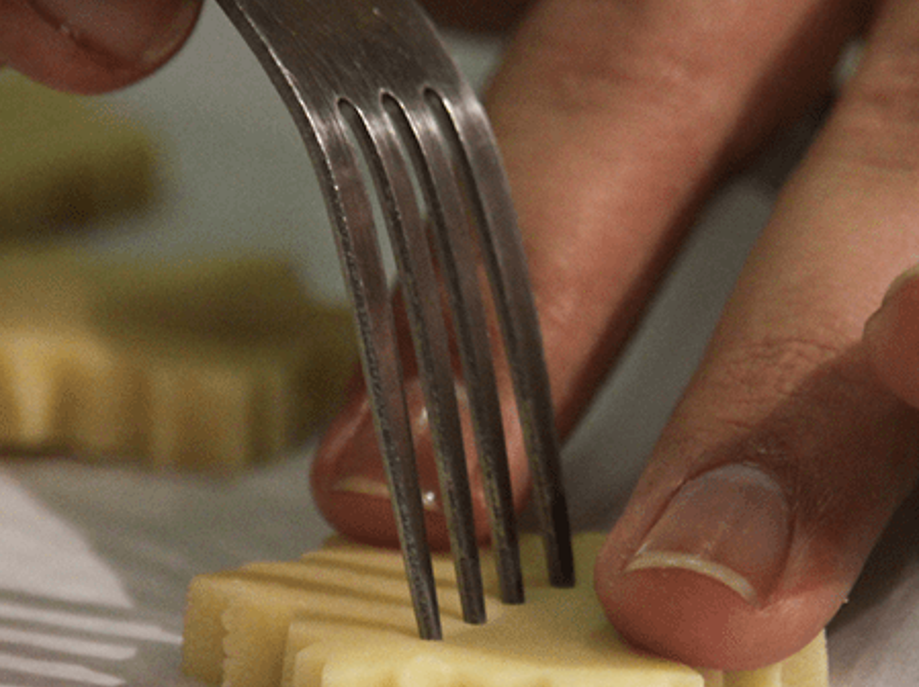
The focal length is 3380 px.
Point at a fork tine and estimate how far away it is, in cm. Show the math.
Pixel: (377, 348)
Edge pixels: (332, 121), (436, 638)
Size in pixels = √((436 − 332)² + (638 − 121)²) = 527 px
Actual size ≈ 4.7 cm
Distance = focal length × actual size / size in pixels = 3380 × 4.7 / 527 = 30.1 cm
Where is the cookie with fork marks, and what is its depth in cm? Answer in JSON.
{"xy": [465, 675], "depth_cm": 29.3}
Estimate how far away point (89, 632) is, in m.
0.329
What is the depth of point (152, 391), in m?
0.382
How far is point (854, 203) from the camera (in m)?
0.334
